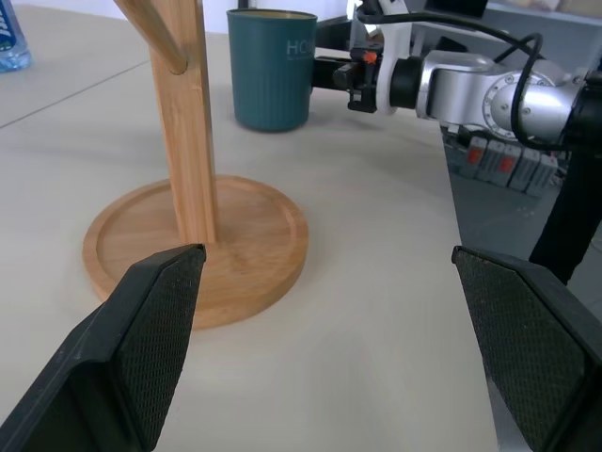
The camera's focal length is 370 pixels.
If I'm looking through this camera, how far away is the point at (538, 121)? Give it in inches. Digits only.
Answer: 11.8
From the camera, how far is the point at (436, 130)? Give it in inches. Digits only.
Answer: 16.1
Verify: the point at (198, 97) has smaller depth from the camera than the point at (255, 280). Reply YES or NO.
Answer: YES
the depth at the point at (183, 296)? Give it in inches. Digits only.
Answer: 3.4
